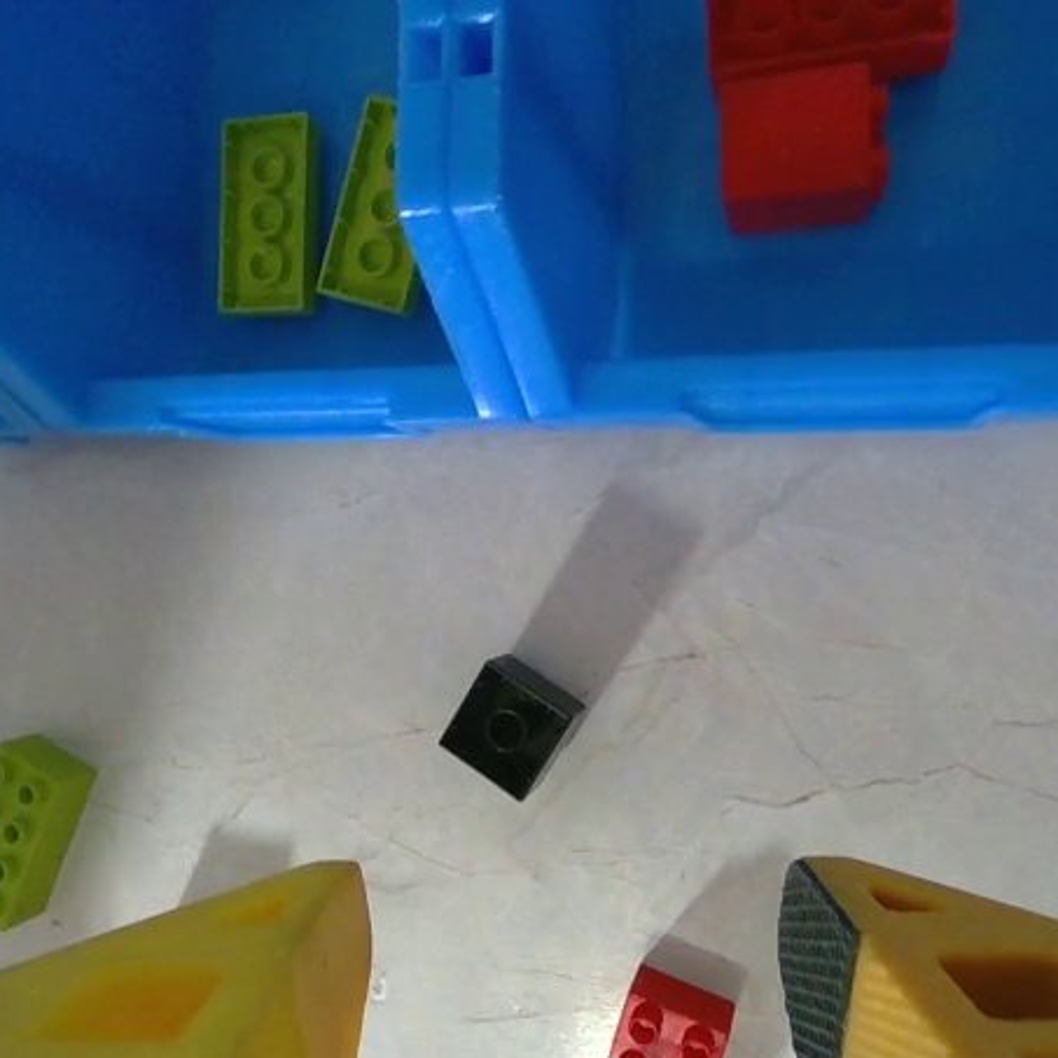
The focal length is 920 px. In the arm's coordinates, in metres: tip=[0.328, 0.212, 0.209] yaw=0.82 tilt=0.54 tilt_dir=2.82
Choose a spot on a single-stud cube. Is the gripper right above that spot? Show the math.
Single-stud cube: at (512, 725)
Spot straight below the gripper: (731, 695)
Gap right in the picture ≈ -0.063 m
Gap up in the picture ≈ -0.007 m
Picture right, in the arm's axes = (cos(yaw), sin(yaw)) = (cos(0.82), sin(0.82)) = (0.682, 0.731)
Picture up, in the arm's axes = (-sin(yaw), cos(yaw)) = (-0.731, 0.682)
Move = gap right × picture right + gap up × picture up = -0.063 × (0.682, 0.731) + (-0.007) × (-0.731, 0.682) = (-0.038, -0.051) m
New position = tip + move = (0.328, 0.212) + (-0.038, -0.051) = (0.290, 0.161) m
Distance to move = √((-0.038)² + (-0.051)²) = 0.064 m
Lined up (within 0.02 m)? 0.064 ≥ 0.02, so no
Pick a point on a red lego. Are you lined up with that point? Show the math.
Red lego: at (673, 1033)
Spot straight below the gripper: (731, 695)
Gap right in the picture ≈ -0.018 m
Gap up in the picture ≈ -0.097 m
Picture right, in the arm's axes = (cos(yaw), sin(yaw)) = (cos(0.82), sin(0.82)) = (0.682, 0.731)
Picture up, in the arm's axes = (-sin(yaw), cos(yaw)) = (-0.731, 0.682)
Move = gap right × picture right + gap up × picture up = -0.018 × (0.682, 0.731) + (-0.097) × (-0.731, 0.682) = (0.059, -0.079) m
New position = tip + move = (0.328, 0.212) + (0.059, -0.079) = (0.387, 0.133) m
Distance to move = √(0.059² + (-0.079)²) = 0.099 m
Lined up (within 0.02 m)? 0.099 ≥ 0.02, so no
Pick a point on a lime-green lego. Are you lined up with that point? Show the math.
Lime-green lego: at (36, 783)
Spot straight below the gripper: (731, 695)
Gap right in the picture ≈ -0.244 m
Gap up in the picture ≈ -0.032 m
Picture right, in the arm's axes = (cos(yaw), sin(yaw)) = (cos(0.82), sin(0.82)) = (0.682, 0.731)
Picture up, in the arm's axes = (-sin(yaw), cos(yaw)) = (-0.731, 0.682)
Move = gap right × picture right + gap up × picture up = -0.244 × (0.682, 0.731) + (-0.032) × (-0.731, 0.682) = (-0.143, -0.200) m
New position = tip + move = (0.328, 0.212) + (-0.143, -0.200) = (0.185, 0.012) m
Distance to move = √((-0.143)² + (-0.200)²) = 0.246 m
Lined up (within 0.02 m)? 0.246 ≥ 0.02, so no
